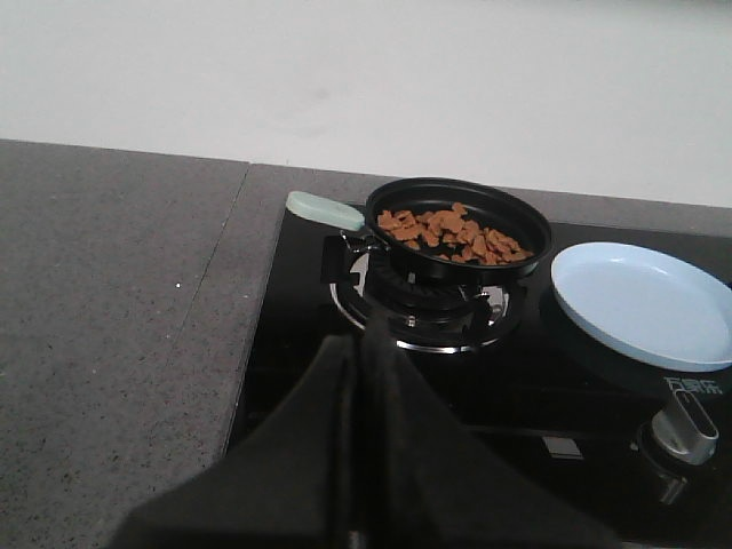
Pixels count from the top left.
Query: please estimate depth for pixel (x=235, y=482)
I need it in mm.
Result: 64 mm
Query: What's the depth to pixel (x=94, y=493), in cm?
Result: 33.9 cm
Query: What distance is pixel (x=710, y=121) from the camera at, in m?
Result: 0.735 m
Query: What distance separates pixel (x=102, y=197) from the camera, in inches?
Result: 25.0 in
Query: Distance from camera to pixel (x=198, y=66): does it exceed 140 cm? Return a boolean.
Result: false
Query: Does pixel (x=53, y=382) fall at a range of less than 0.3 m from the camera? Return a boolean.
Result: false
